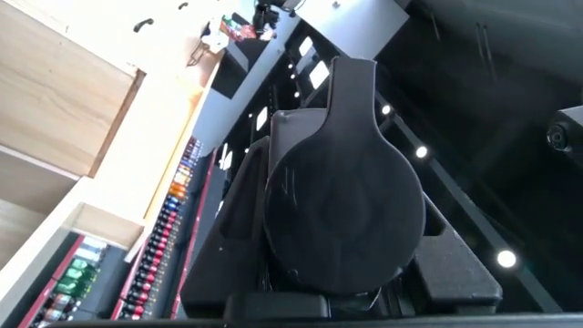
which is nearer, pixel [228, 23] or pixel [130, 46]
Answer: pixel [130, 46]
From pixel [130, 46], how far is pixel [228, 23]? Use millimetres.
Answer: 1248
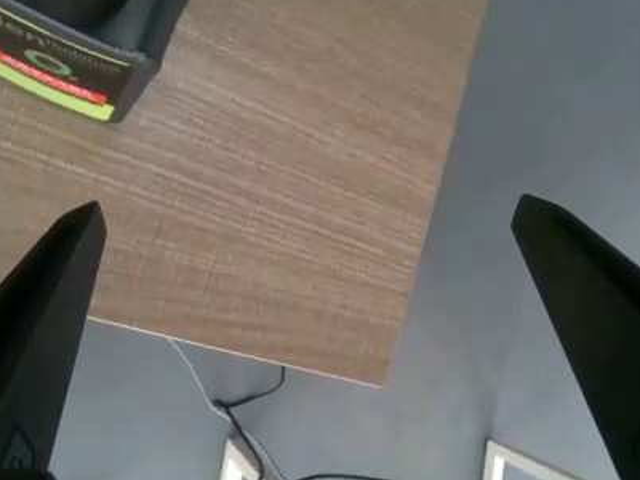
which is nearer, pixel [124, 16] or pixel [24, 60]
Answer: pixel [124, 16]
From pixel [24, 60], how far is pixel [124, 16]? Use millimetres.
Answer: 60
